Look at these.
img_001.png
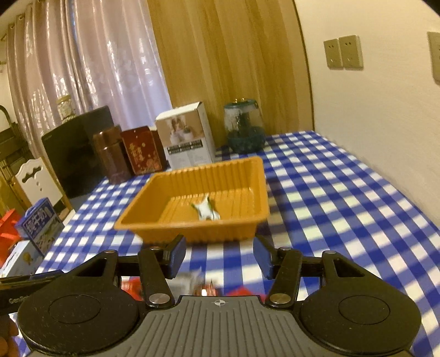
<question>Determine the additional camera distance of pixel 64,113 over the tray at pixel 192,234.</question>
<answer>42.1 centimeters</answer>
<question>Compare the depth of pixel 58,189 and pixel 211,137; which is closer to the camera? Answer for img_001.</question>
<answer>pixel 211,137</answer>
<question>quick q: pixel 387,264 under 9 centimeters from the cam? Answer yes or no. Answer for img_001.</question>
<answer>no</answer>
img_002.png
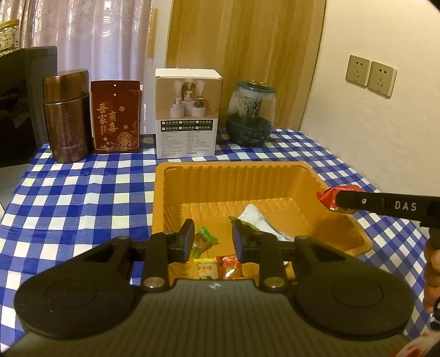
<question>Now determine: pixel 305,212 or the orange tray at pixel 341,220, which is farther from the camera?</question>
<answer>pixel 305,212</answer>
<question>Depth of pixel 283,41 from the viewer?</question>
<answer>50.9 centimeters</answer>
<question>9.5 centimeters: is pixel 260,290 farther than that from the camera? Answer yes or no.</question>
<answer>no</answer>
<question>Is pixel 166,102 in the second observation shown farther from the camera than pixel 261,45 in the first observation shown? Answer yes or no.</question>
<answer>no</answer>
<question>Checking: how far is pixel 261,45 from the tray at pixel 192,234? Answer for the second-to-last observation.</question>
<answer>64.1 centimeters</answer>
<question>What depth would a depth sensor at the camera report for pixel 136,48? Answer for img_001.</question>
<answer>118.4 centimeters</answer>
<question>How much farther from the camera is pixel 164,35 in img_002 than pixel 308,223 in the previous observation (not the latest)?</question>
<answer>8.6 centimeters</answer>
